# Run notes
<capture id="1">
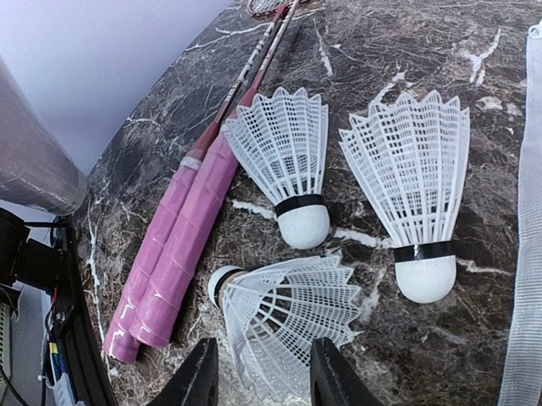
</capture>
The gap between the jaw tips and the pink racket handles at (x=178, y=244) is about 0.11 meters.
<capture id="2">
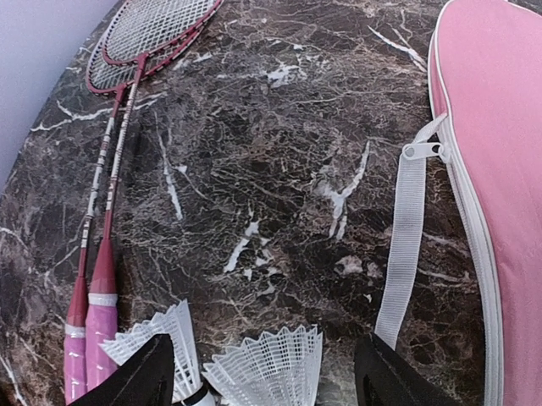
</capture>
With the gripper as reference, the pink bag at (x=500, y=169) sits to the right.
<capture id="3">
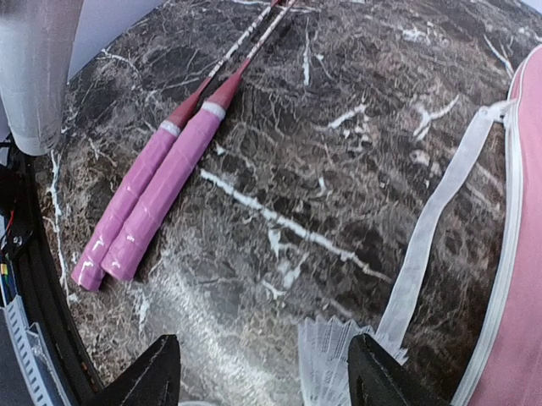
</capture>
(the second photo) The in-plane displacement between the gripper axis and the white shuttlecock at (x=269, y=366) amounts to 0.00 meters right and 0.05 meters down.
